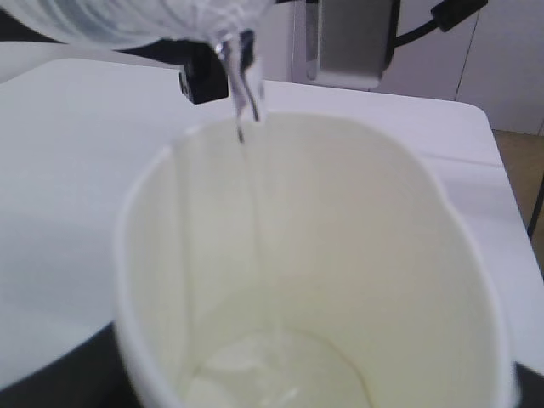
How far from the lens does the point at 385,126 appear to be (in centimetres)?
42.8

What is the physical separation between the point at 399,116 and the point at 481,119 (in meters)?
0.086

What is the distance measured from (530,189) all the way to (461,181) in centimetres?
142.9

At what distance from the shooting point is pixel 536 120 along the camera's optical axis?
71.01 inches

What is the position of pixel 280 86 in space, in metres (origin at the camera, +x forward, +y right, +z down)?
(0.515, 0.011, -0.128)

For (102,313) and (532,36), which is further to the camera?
(532,36)

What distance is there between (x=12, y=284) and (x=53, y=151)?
160mm

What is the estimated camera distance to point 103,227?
0.965 feet

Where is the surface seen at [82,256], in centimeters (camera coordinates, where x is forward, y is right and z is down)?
(27.1, -12.2, 4.3)

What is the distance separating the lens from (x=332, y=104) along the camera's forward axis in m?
0.470

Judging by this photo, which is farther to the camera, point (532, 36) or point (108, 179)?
point (532, 36)

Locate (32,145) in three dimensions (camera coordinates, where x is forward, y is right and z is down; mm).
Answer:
(386, -219, -41)

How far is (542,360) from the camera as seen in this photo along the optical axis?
21.4 cm

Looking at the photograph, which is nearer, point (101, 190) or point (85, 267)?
point (85, 267)

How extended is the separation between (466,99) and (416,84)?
0.225m

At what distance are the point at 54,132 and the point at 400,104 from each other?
364mm

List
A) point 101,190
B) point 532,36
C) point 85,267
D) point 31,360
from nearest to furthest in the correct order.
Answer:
point 31,360, point 85,267, point 101,190, point 532,36

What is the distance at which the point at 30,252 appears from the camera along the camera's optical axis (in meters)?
0.274

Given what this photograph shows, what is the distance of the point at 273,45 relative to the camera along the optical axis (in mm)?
1678

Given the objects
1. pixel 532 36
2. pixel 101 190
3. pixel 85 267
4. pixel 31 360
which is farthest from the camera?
pixel 532 36

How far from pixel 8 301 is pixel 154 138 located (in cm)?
19.7

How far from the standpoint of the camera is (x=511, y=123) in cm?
184.7

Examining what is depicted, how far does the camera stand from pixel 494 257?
276mm
